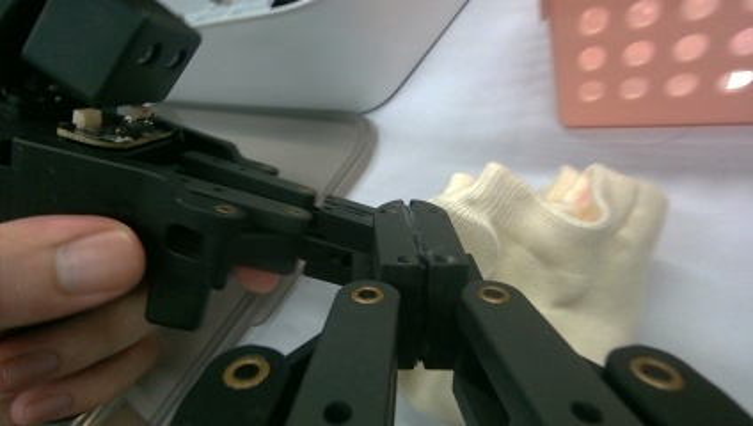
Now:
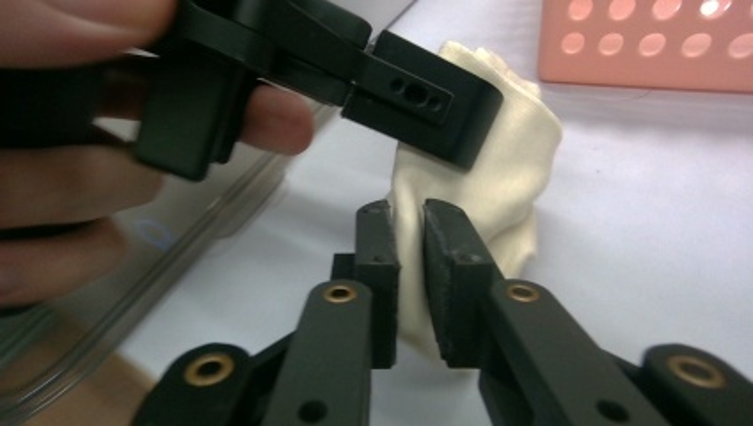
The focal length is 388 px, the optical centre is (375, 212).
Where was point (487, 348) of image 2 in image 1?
on the gripper
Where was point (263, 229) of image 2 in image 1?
[293, 313]
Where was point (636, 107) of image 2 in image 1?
[674, 150]
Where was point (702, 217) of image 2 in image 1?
out of view
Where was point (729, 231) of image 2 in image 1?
out of view
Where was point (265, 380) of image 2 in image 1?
on the gripper
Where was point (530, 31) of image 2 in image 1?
[551, 67]
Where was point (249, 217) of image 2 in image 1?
[280, 300]
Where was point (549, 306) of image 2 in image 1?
on the gripper
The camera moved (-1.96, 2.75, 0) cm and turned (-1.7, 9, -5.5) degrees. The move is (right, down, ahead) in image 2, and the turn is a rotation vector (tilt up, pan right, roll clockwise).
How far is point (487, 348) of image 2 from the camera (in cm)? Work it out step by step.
Match in image 1: it moves with the camera, so can't triangulate
Estimated depth ≈ 7.1 cm
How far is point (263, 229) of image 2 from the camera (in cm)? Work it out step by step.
Match in image 1: (293, 313)
Lens distortion: small
Without the rotation = (293, 313) rotated by (1.7, -9, 5.5) degrees = (218, 294)
Disparity in y = 294 − 229 = 65 px
Pixels from centre = 294 − 212 = 82 px
Depth = (focal length × move down − pixels from centre × move ahead) ÷ disparity = (388 × 2.75 − 82 × 0) ÷ 65 = (1067 − 0) ÷ 65 = 1067 ÷ 65 = 16.4 cm
